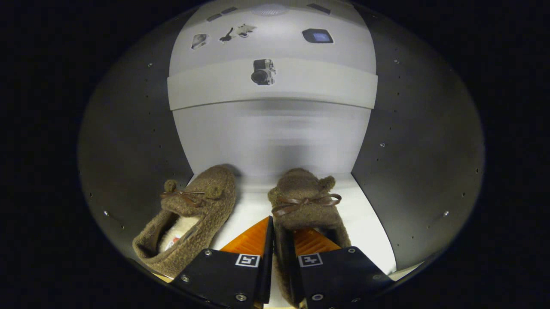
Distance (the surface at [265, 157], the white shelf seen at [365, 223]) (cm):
21.2
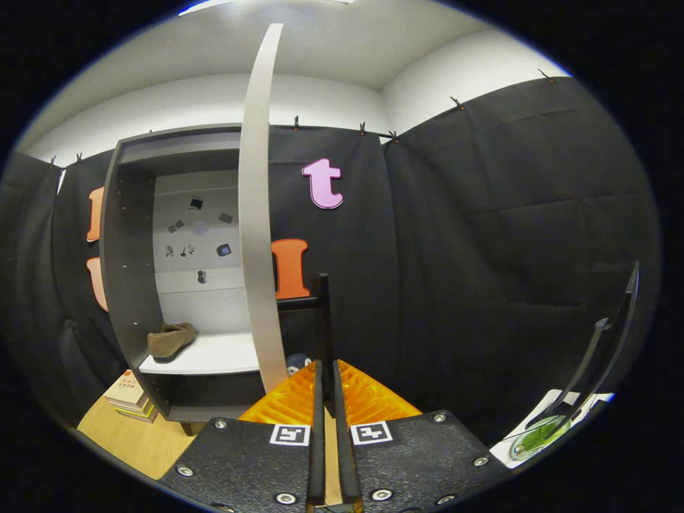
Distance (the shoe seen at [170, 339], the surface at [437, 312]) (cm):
95.3
